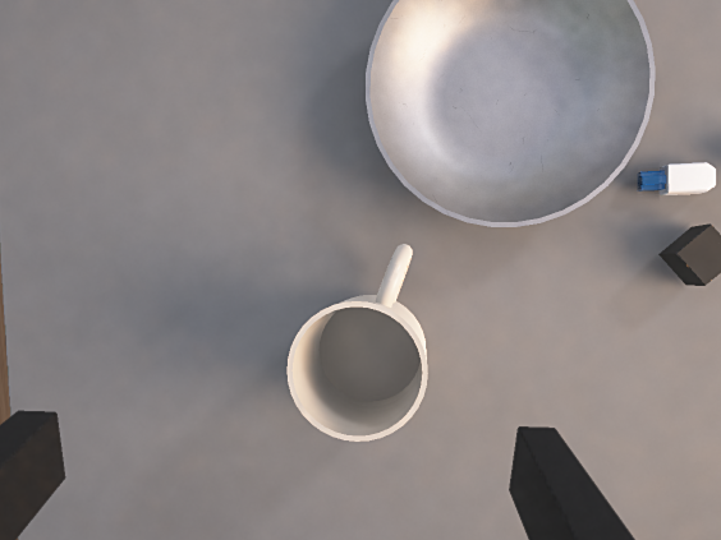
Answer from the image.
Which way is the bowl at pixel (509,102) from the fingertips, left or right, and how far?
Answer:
In the left-right direction, the bowl at pixel (509,102) is displaced from the claw by 0.112 m right.
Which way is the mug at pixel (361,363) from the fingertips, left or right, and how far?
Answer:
In the left-right direction, the mug at pixel (361,363) is displaced from the claw by 0.014 m right.
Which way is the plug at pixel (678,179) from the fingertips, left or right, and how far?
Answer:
In the left-right direction, the plug at pixel (678,179) is displaced from the claw by 0.214 m right.
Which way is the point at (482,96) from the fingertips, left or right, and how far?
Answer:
In the left-right direction, the point at (482,96) is displaced from the claw by 0.095 m right.
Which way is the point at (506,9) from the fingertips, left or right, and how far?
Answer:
In the left-right direction, the point at (506,9) is displaced from the claw by 0.109 m right.
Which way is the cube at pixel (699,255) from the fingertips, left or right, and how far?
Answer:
In the left-right direction, the cube at pixel (699,255) is displaced from the claw by 0.221 m right.
